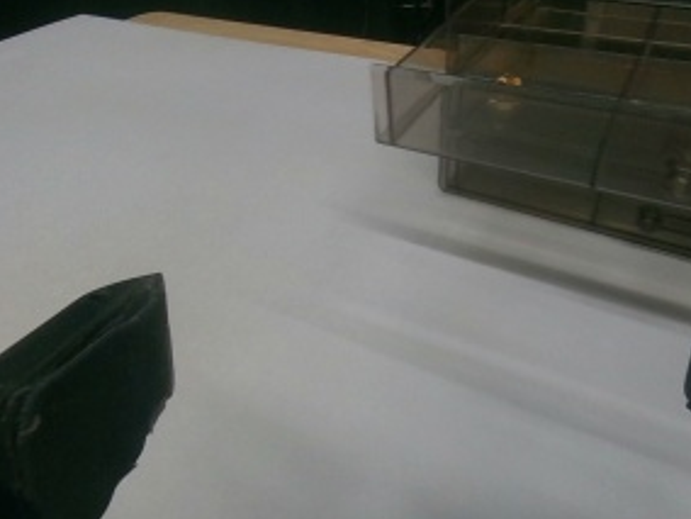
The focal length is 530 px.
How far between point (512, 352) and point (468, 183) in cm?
10.6

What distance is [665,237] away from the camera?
23.2 cm

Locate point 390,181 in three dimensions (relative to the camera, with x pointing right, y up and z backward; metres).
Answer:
(0.026, 0.045, -0.303)

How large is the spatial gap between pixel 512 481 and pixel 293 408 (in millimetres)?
79

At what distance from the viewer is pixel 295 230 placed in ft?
0.903

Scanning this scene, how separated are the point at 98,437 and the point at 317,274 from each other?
0.182 meters

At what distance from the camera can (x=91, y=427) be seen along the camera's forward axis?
6.7 centimetres

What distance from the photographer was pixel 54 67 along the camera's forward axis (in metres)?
0.497

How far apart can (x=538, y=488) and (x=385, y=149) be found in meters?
0.224

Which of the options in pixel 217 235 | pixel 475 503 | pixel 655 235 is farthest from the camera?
pixel 217 235

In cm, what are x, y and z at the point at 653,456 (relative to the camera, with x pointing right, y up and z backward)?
(10.1, -6.5, -16.7)

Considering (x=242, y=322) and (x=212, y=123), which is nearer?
(x=242, y=322)

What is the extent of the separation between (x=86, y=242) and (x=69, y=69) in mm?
288

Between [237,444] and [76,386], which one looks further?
[237,444]

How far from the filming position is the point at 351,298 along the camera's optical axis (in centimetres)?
23.4

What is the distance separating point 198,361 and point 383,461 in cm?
8.5

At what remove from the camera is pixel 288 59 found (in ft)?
1.544

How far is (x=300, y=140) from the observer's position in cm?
35.1

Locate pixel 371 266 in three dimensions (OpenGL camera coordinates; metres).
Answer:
(0.012, -0.004, -0.250)

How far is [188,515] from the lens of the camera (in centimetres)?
16.7

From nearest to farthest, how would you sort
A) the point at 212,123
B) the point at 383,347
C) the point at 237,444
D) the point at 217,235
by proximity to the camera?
the point at 237,444 → the point at 383,347 → the point at 217,235 → the point at 212,123

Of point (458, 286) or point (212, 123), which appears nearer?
point (458, 286)

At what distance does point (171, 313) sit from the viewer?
0.236 m
